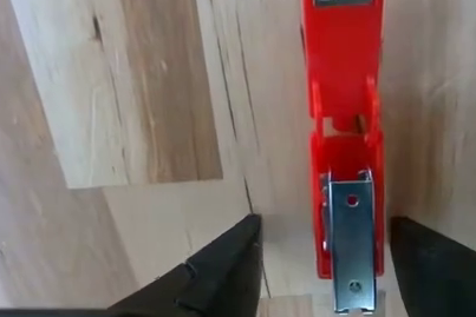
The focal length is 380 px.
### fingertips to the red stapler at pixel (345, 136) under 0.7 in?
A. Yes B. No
B.

